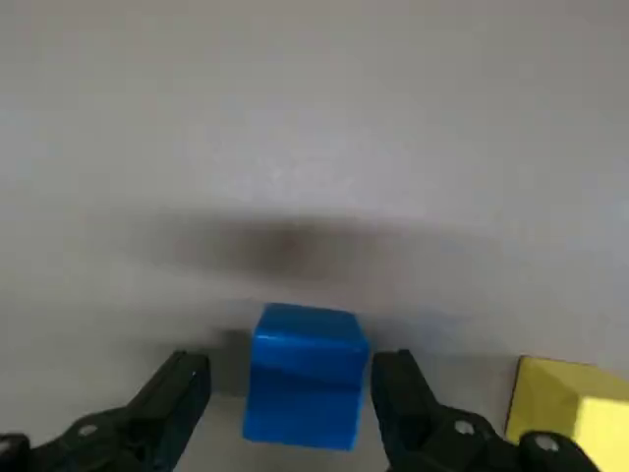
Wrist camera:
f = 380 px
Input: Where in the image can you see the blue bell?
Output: no blue bell visible
